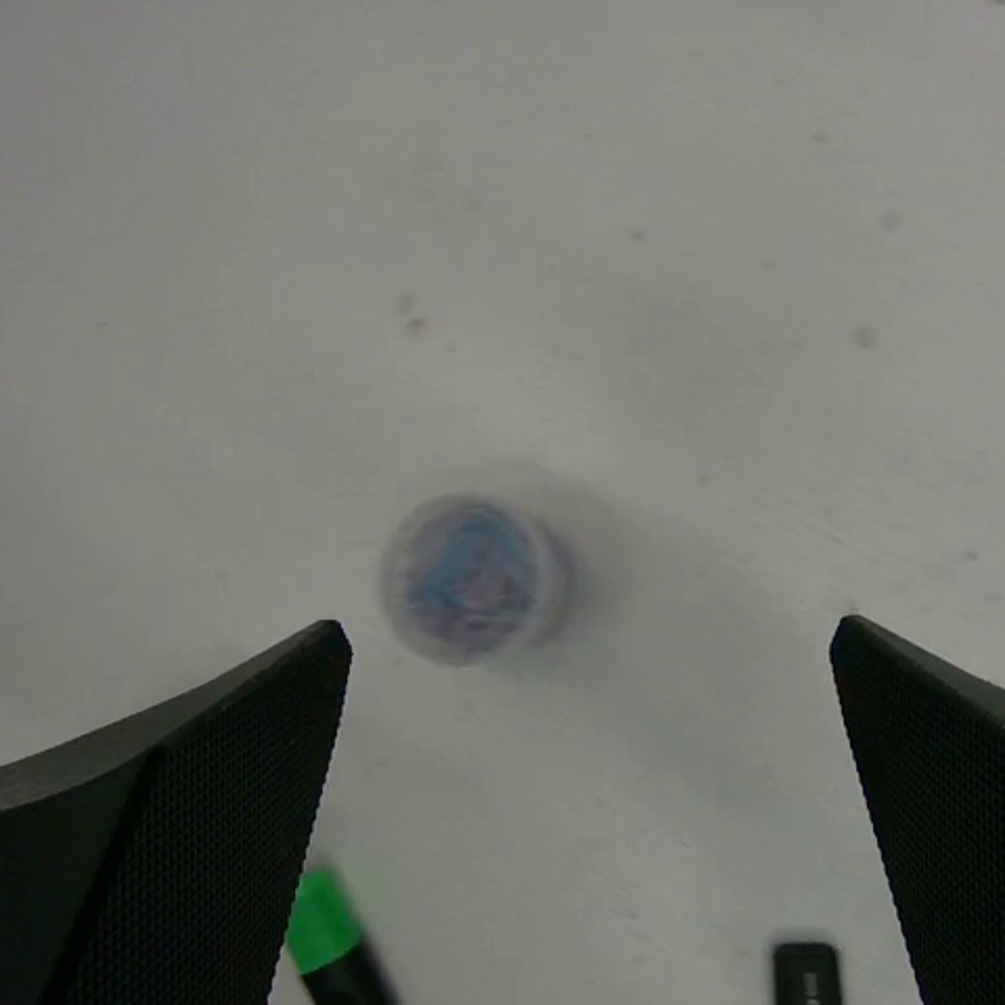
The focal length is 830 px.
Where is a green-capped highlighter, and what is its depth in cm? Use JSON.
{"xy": [338, 964], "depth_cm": 31.3}
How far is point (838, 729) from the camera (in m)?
0.31
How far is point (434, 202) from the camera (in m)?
0.34
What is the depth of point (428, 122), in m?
0.34
